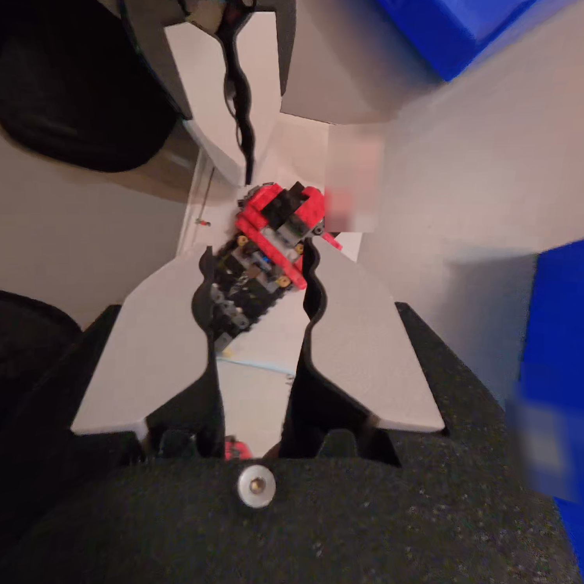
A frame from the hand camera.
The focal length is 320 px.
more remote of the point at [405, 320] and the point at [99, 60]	The point at [99, 60]
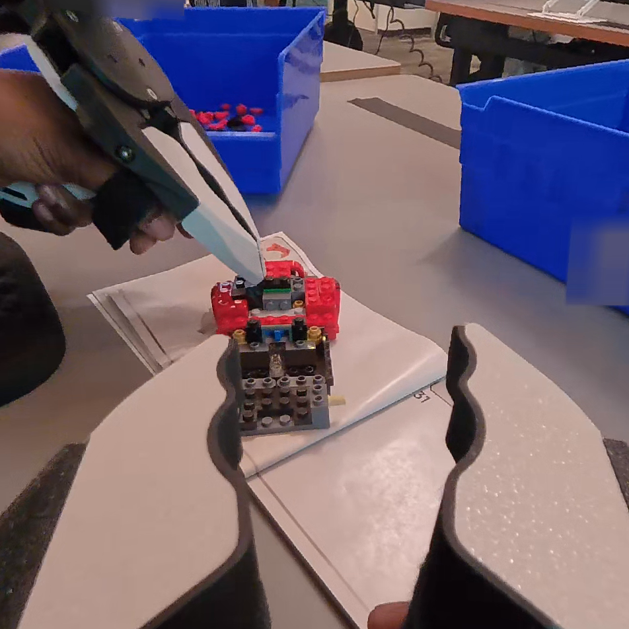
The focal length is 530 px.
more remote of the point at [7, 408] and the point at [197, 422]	The point at [7, 408]
